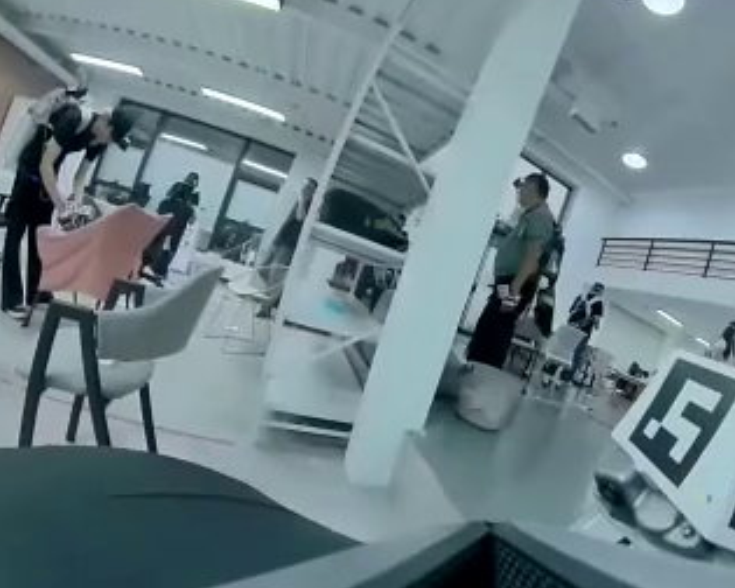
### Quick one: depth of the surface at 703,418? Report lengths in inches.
4 in or so.

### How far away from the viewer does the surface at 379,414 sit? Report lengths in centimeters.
Estimated at 148 cm.

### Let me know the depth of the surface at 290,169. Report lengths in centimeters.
Approximately 544 cm.

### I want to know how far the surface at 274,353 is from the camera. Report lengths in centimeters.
Looks like 164 cm.

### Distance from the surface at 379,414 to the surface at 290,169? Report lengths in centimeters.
The distance is about 477 cm.

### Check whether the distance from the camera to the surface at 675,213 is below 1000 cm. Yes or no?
yes

